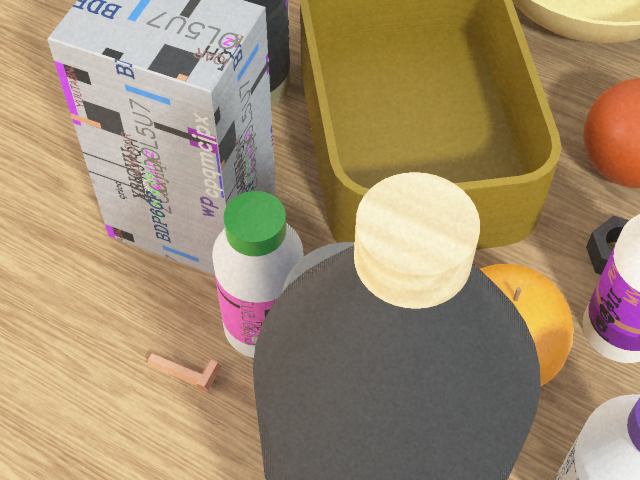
- Quick one: depth of the bottle located at 397,352 (m)? A rough figure will do.
= 0.26
- what depth is the bin located at 428,106 at
I need it in m. A rough figure will do.
= 0.67
- Tell me how far it is between point 332,67 and the hex key located at 186,372. I need it in m. A rough figure will do.
= 0.24
- Which lies at a shorter distance from the camera: the hex key located at 186,372 or the box located at 169,115?
= box
